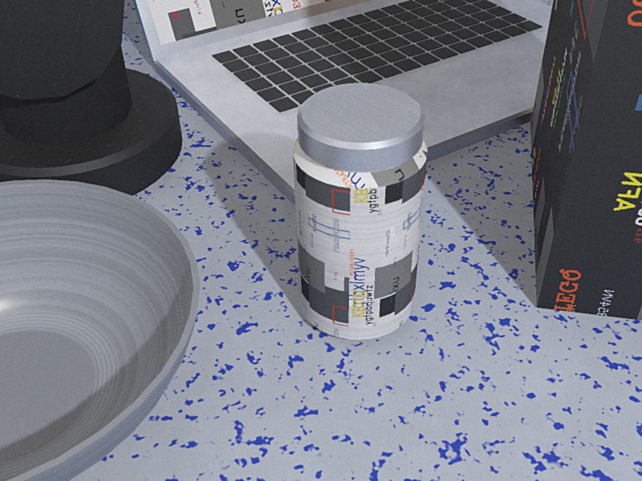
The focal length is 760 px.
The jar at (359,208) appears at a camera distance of 13.0 inches.
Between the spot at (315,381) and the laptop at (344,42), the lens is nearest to the spot at (315,381).
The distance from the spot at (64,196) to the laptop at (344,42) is 12.4 inches.
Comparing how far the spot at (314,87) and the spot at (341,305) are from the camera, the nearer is the spot at (341,305).
